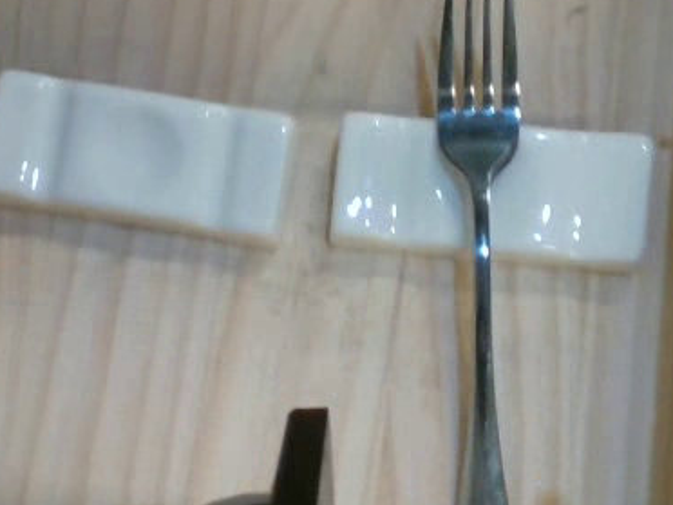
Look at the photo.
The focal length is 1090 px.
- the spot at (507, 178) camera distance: 36 centimeters
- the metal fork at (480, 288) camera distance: 35 centimeters
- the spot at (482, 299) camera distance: 35 centimeters
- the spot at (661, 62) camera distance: 38 centimeters
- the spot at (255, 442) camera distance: 36 centimeters
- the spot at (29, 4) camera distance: 41 centimeters
